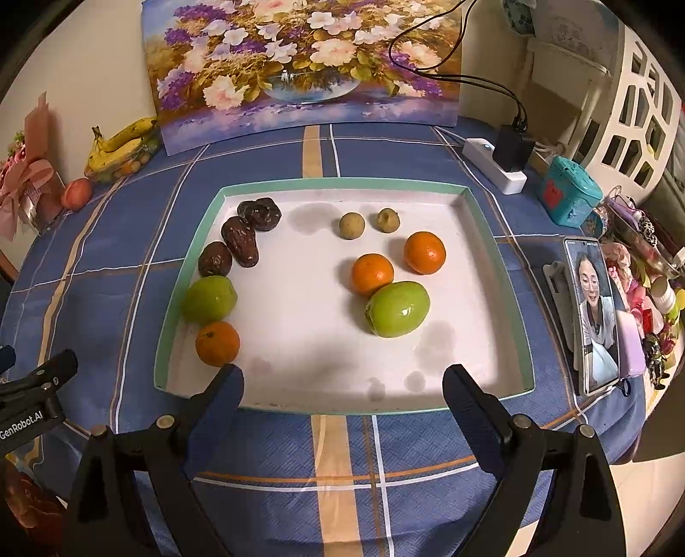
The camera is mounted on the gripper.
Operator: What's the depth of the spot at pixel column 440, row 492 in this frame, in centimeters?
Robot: Its depth is about 13.8 cm.
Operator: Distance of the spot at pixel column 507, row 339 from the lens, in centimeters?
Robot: The spot at pixel column 507, row 339 sits about 19.1 cm away.
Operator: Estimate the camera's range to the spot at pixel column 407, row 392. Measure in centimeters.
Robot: Around 18.1 cm.
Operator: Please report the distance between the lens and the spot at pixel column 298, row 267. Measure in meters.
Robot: Looks like 0.239 m.
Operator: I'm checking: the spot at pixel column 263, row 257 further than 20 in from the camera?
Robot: nope
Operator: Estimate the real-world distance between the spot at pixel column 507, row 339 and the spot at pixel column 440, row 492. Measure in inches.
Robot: Approximately 5.4 in.
